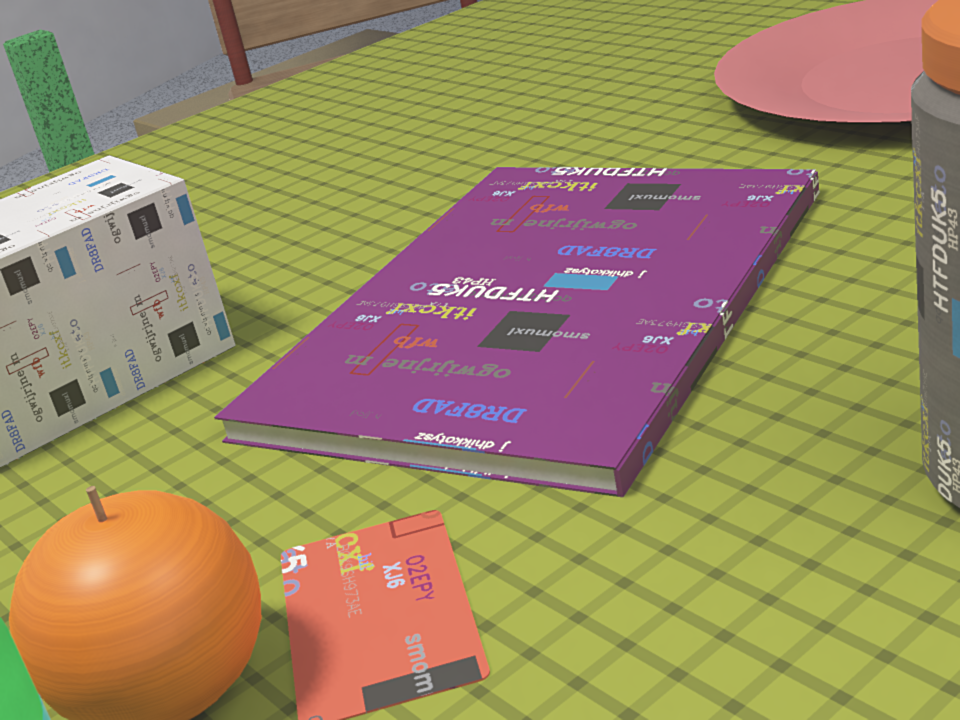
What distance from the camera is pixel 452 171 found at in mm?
719

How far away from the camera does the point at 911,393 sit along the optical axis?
1.466 feet

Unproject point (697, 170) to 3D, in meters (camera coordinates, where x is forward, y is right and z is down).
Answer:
(0.624, 0.103, -0.089)

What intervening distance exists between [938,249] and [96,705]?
24.9 centimetres

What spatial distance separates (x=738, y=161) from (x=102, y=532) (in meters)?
0.41

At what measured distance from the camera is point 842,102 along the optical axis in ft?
2.26

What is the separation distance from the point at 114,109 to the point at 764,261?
3.62 meters

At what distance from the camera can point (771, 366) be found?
479 mm

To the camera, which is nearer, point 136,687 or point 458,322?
point 136,687

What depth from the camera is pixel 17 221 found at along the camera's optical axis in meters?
0.53

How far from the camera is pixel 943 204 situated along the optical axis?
34.0 cm

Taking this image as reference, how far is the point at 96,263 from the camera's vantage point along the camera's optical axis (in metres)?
0.52

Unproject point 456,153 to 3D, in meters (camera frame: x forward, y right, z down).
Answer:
(0.743, -0.013, -0.116)

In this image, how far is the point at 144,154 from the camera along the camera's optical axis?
85.2 centimetres

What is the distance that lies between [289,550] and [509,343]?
12.5 centimetres

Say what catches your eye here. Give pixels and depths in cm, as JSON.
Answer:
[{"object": "card", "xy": [378, 619], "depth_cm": 39.3}]

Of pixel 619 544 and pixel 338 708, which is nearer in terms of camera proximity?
pixel 338 708

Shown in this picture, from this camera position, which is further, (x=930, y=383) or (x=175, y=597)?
(x=930, y=383)
